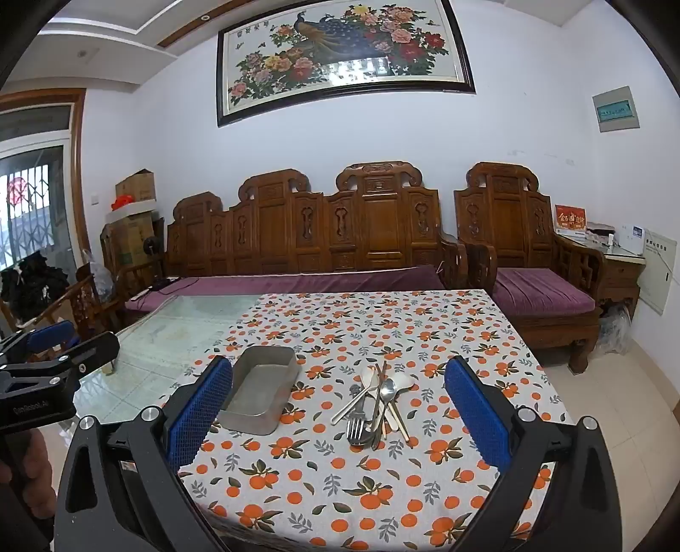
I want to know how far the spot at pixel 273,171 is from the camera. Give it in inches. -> 63.8 in
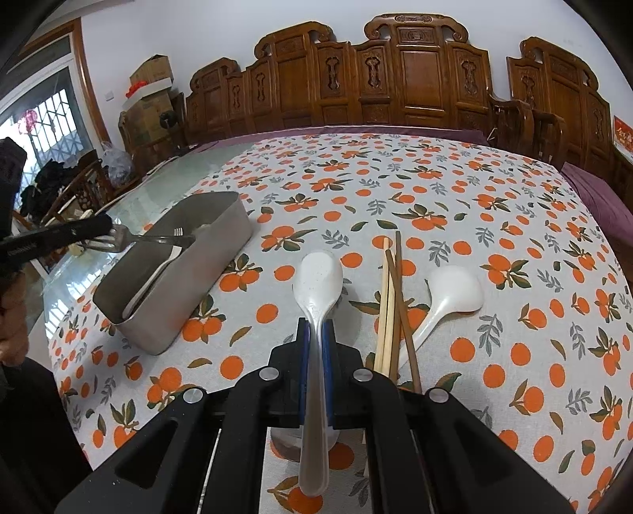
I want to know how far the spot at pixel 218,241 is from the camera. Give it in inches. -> 9.7 in
